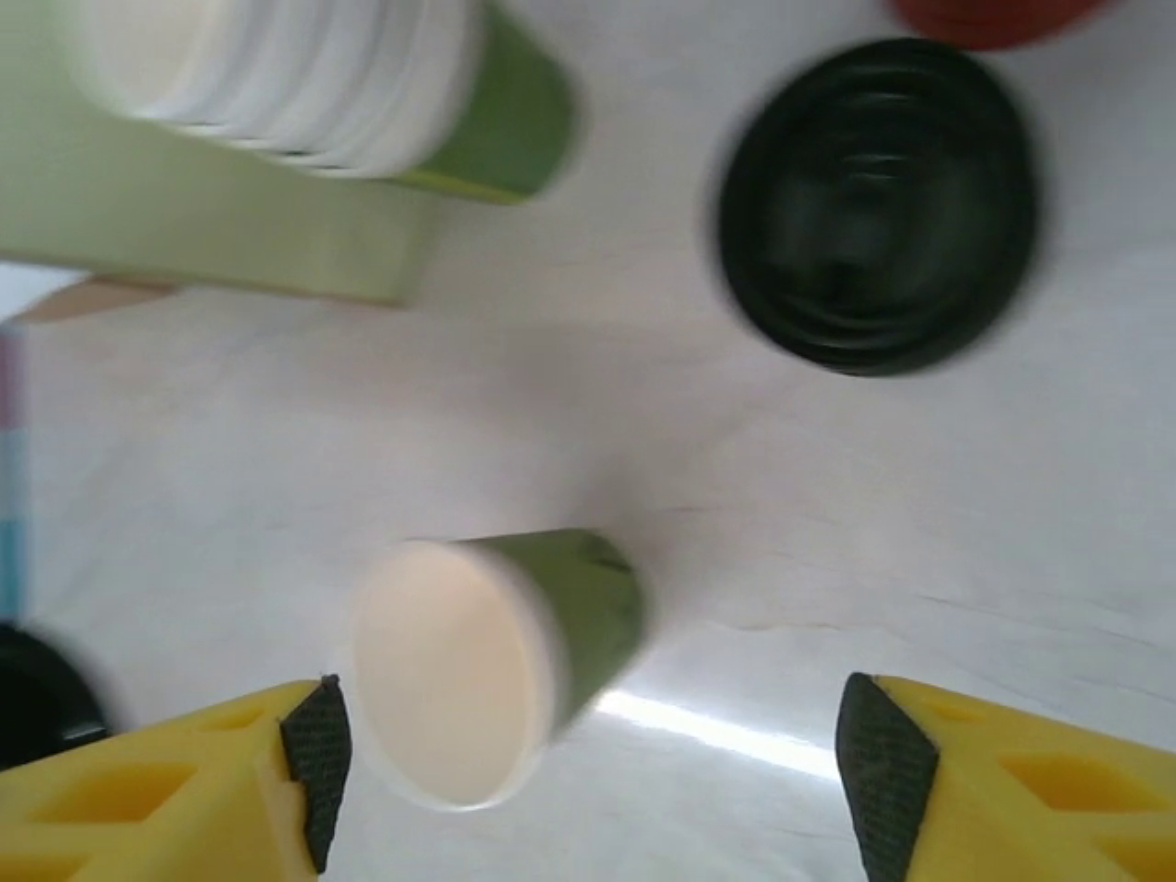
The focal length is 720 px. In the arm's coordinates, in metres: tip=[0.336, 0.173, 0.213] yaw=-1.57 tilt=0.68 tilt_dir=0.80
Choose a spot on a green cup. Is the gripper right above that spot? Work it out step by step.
Green cup: pixel (498, 662)
Spot straight below the gripper: (862, 530)
Offset right in the picture: about -0.084 m
Offset up in the picture: about -0.031 m
Picture right, in the arm's axes = (cos(yaw), sin(yaw)) = (cos(-1.57), sin(-1.57)) = (0.001, -1.000)
Picture up, in the arm's axes = (-sin(yaw), cos(yaw)) = (1.000, 0.001)
Move = offset right * picture right + offset up * picture up = -0.084 * (0.001, -1.000) + (-0.031) * (1.000, 0.001) = (-0.031, 0.084) m
New position = tip + move = (0.336, 0.173) + (-0.031, 0.084) = (0.305, 0.257) m
Length of the move = sqrt((-0.031)^2 + 0.084^2) = 0.090 m
Lined up (within 0.02 m)? 0.090 >= 0.02, so no
